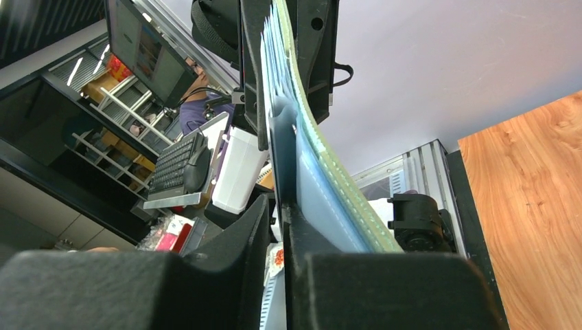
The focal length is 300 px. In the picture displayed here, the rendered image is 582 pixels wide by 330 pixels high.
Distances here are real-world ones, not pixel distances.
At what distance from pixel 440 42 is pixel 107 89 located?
432.9cm

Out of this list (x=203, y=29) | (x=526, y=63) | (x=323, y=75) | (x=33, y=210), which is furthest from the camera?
(x=33, y=210)

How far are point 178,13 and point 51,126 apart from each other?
14.480 ft

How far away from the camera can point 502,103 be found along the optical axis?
0.604 metres

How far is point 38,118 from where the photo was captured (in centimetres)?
384.4

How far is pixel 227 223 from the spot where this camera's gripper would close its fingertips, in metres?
0.351

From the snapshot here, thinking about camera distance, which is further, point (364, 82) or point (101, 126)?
point (101, 126)

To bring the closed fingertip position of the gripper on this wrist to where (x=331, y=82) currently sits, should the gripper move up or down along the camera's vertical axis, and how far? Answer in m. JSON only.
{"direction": "up", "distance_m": 0.079}

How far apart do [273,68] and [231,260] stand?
0.287ft

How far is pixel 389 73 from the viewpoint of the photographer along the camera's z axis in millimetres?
619

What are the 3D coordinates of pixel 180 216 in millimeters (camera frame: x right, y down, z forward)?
(-1347, 672, 3693)

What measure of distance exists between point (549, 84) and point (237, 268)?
727 millimetres

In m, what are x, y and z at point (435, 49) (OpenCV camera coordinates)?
(0.285, -0.220, 0.567)

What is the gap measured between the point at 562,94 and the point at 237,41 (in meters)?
0.641

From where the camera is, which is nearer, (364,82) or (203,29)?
(203,29)

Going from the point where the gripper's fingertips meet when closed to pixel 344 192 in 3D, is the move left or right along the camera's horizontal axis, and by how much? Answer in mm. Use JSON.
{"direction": "right", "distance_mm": 24}

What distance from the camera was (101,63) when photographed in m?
4.099

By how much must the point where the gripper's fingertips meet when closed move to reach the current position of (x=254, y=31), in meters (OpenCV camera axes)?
(-0.015, -0.101, 0.033)

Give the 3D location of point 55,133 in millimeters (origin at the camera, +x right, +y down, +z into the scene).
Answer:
(-3131, -406, 3937)

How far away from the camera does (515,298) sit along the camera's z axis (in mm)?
399

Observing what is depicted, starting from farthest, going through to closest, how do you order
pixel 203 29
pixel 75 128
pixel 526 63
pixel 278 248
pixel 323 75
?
pixel 75 128, pixel 278 248, pixel 526 63, pixel 203 29, pixel 323 75

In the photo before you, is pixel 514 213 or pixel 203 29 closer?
pixel 203 29

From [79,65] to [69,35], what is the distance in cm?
39.3

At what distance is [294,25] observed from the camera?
19.9 centimetres

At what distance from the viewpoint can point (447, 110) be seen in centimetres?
64.3

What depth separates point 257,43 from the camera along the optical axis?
18.1cm

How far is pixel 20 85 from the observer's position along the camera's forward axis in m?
3.431
